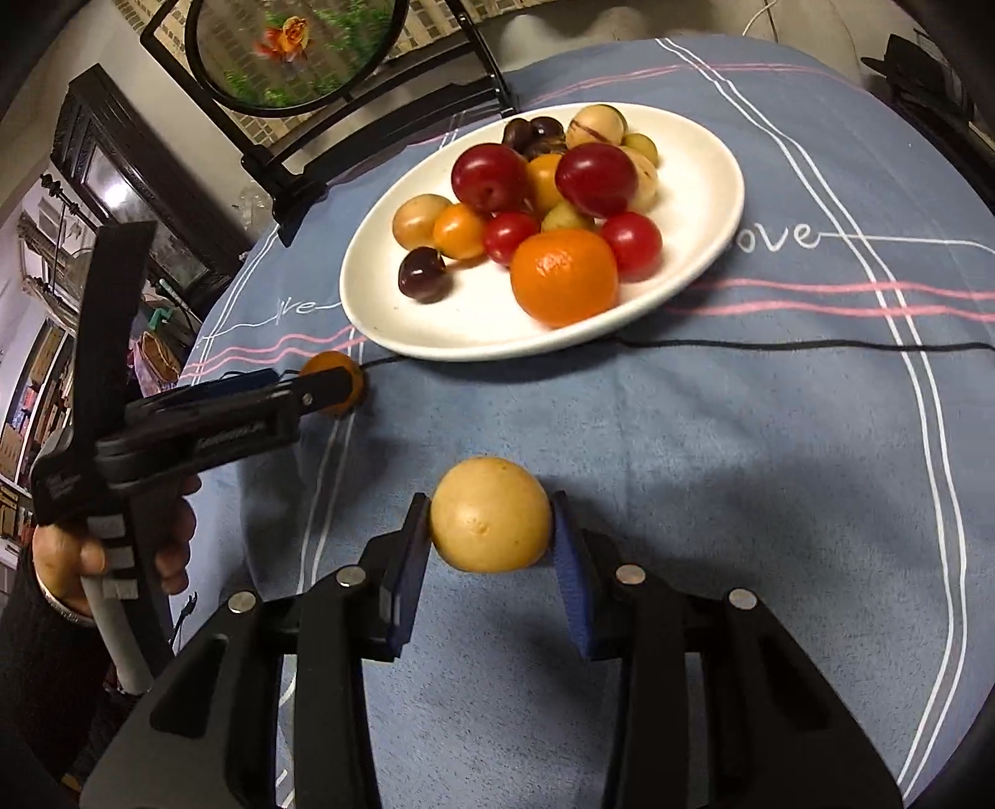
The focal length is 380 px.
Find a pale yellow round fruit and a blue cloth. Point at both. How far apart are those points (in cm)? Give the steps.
Pale yellow round fruit: at (489, 515), depth ≈ 10.2 cm
Blue cloth: at (699, 478), depth ≈ 12.1 cm
Difference across the image ≈ 7.5 cm
Depth difference = 12.1 - 10.2 = 1.9 cm
Distance = √(difference across the image² + depth difference²) = √(7.5² + 1.9²) = 7.7 cm
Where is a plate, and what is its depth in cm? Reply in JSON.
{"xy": [696, 215], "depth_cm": 16.3}
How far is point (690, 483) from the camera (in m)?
0.122
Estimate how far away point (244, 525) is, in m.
0.213
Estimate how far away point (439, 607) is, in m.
0.142
